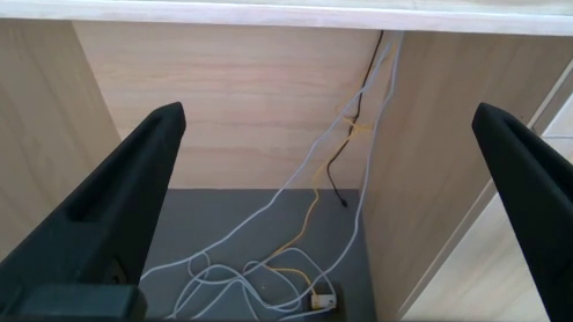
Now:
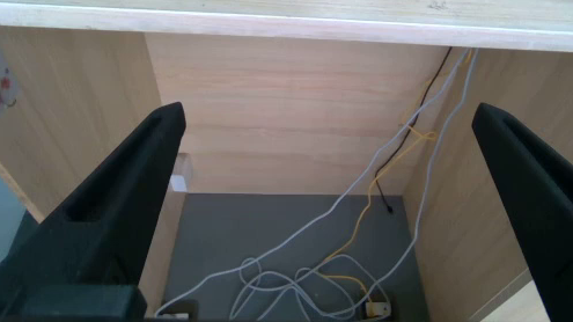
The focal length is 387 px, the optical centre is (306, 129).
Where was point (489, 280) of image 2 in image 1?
[413, 270]
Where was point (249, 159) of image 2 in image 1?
[199, 153]
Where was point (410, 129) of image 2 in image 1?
[354, 121]
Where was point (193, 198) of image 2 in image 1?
hidden
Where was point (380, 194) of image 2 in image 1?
[333, 187]
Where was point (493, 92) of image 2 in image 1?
[416, 80]
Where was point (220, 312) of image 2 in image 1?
[166, 305]
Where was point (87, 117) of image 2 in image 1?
out of view
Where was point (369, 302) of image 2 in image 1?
[314, 295]
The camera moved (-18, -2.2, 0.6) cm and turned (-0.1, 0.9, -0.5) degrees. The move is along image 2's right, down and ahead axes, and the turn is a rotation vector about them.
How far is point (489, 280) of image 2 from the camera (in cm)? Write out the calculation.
Match in image 1: (413, 270)
Lens distortion: small
Without the rotation = (413, 270) rotated by (0.1, -0.9, 0.5) degrees = (405, 270)
Disparity in x = 405 - 489 = -84 px
Pixels from centre = 405 - 306 = 99 px
Depth = (focal length · move right - pixels from centre · move ahead) / disparity = (387 · (-18) - 99 · 0.6) / (-84) = (-6966 - 59.4) / (-84) = -7025.4 / (-84) = 83.6 cm
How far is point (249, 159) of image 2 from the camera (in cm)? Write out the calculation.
Match in image 1: (199, 153)
Lens distortion: small
Without the rotation = (199, 153) rotated by (0.1, -0.9, 0.5) degrees = (192, 151)
Disparity in x = 192 - 249 = -57 px
Pixels from centre = 192 - 306 = -114 px
Depth = (focal length · move right - pixels from centre · move ahead) / disparity = (387 · (-18) - (-114) · 0.6) / (-57) = (-6966 - (-68.4)) / (-57) = -6897.6 / (-57) = 121.0 cm
